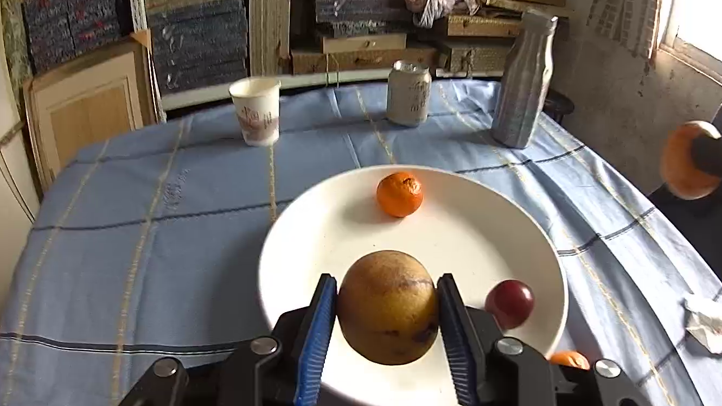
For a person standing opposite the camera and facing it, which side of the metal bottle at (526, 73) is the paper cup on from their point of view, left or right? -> right
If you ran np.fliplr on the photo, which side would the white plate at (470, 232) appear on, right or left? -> left
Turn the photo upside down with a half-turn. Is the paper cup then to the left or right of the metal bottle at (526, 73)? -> right
